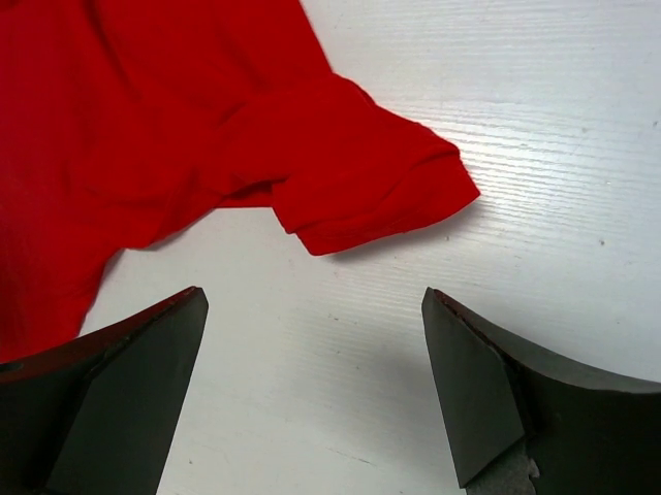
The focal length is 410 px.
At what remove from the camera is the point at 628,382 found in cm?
7.0

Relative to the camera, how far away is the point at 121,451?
90 mm

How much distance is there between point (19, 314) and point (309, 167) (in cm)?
35.2

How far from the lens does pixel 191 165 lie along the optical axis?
0.308 m

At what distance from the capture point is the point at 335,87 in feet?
0.832

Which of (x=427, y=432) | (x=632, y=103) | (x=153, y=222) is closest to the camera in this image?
(x=632, y=103)

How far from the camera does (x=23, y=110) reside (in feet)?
1.274

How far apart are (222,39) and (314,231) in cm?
17.3

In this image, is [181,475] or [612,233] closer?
[612,233]

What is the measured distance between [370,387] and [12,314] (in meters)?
0.370

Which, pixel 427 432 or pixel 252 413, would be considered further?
pixel 252 413

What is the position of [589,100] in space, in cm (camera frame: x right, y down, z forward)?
(14.0, -8.3, 21.7)

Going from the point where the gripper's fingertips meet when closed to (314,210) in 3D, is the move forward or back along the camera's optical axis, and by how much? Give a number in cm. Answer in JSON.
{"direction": "forward", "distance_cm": 7.8}

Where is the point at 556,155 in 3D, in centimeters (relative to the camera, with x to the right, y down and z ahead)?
(12.6, -5.5, 22.4)

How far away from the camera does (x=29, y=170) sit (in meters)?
0.388

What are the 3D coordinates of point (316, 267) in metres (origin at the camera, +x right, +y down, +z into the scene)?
(-0.010, 0.010, 0.280)

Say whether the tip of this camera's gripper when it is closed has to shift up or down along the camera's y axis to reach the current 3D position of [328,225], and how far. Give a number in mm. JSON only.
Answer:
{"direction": "up", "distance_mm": 32}

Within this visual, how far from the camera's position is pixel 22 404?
6.1 centimetres

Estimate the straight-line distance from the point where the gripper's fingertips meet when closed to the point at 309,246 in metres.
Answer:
0.094

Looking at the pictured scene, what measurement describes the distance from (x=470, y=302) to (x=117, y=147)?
30.4 cm

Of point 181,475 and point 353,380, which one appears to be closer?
point 353,380

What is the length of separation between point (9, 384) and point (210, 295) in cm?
25.9

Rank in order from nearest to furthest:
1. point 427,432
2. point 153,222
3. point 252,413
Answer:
point 427,432 → point 252,413 → point 153,222

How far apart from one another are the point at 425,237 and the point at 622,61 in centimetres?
13.8

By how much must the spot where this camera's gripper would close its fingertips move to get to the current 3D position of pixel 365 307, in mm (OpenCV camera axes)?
(29, 19, 118)

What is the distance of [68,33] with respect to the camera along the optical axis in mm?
357

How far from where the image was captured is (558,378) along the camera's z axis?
0.069m
